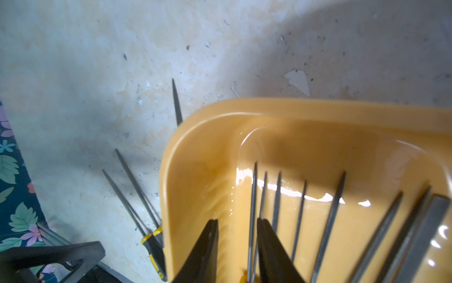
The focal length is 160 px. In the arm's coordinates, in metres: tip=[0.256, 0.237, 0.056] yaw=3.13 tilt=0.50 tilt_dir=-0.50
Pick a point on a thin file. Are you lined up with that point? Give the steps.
Thin file: at (253, 196)
Going straight down, the gripper lands at: (255, 191)
Gap right in the picture ≈ -0.002 m
Gap up in the picture ≈ -0.005 m
Picture right, in the arm's axes = (cos(yaw), sin(yaw)) = (cos(3.13), sin(3.13)) = (-1.000, 0.012)
Picture up, in the arm's axes = (-sin(yaw), cos(yaw)) = (-0.012, -1.000)
Move = gap right × picture right + gap up × picture up = -0.002 × (-1.000, 0.012) + (-0.005) × (-0.012, -1.000) = (0.002, 0.005) m
Goal = tip + move = (0.256, 0.237) + (0.002, 0.005) = (0.258, 0.242) m
Distance to move = √(0.002² + 0.005²) = 0.005 m
Lined up (within 0.02 m)? 0.005 < 0.02, so yes
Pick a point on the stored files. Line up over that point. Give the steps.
Stored files: at (330, 221)
Going straight down, the gripper lands at: (255, 191)
Gap right in the picture ≈ 0.055 m
Gap up in the picture ≈ -0.009 m
Picture right, in the arm's axes = (cos(yaw), sin(yaw)) = (cos(3.13), sin(3.13)) = (-1.000, 0.012)
Picture up, in the arm's axes = (-sin(yaw), cos(yaw)) = (-0.012, -1.000)
Move = gap right × picture right + gap up × picture up = 0.055 × (-1.000, 0.012) + (-0.009) × (-0.012, -1.000) = (-0.055, 0.010) m
Goal = tip + move = (0.256, 0.237) + (-0.055, 0.010) = (0.201, 0.247) m
Distance to move = √((-0.055)² + 0.010²) = 0.056 m
Lined up already (within 0.02 m)? 0.056 ≥ 0.02, so no
